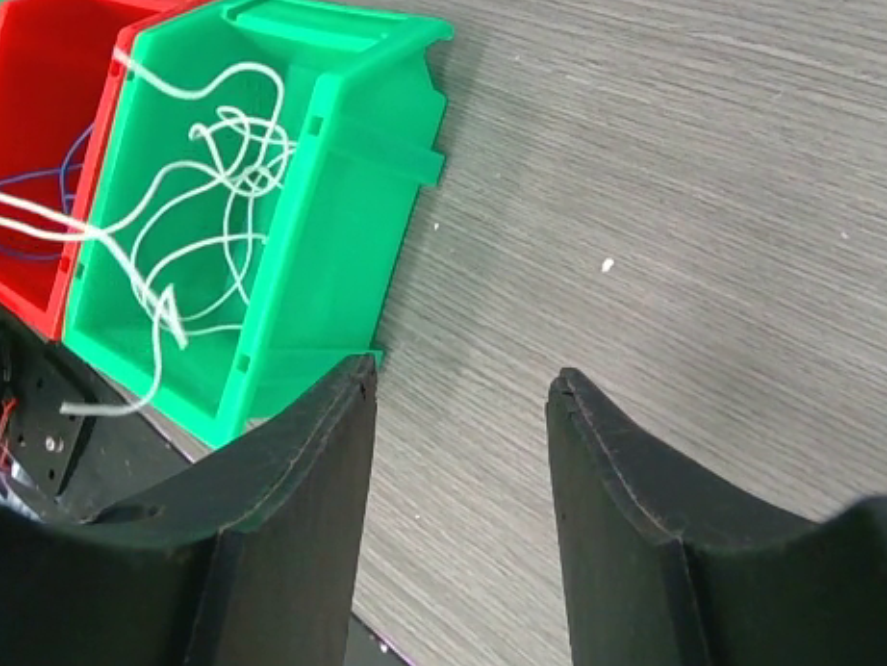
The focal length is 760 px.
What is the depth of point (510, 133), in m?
0.31
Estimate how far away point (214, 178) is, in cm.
35.6
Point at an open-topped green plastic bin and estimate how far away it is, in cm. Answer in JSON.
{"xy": [364, 106], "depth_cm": 27.4}
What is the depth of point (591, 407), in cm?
11.7
